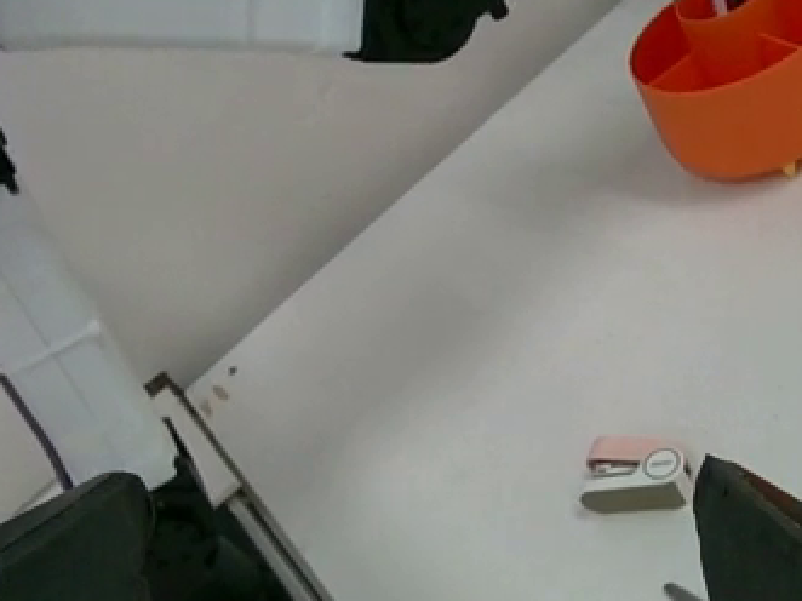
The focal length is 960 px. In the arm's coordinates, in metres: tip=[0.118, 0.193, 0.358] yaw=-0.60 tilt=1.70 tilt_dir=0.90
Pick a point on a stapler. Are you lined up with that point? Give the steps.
Stapler: pixel (638, 476)
Where the gripper would land if lowered straight down: below the image
Gap right in the image ≈ -0.038 m
Gap up in the image ≈ 0.259 m
Image right, in the arm's axes = (cos(yaw), sin(yaw)) = (cos(-0.60), sin(-0.60)) = (0.825, -0.565)
Image up, in the arm's axes = (-sin(yaw), cos(yaw)) = (0.565, 0.825)
Move = gap right · image right + gap up · image up = -0.038 · (0.825, -0.565) + 0.259 · (0.565, 0.825) = (0.115, 0.235) m
Target = tip + move = (0.118, 0.193) + (0.115, 0.235) = (0.233, 0.428) m
Length of the move = √(0.115² + 0.235²) = 0.262 m
Lined up (within 0.02 m)? 0.262 ≥ 0.02, so no
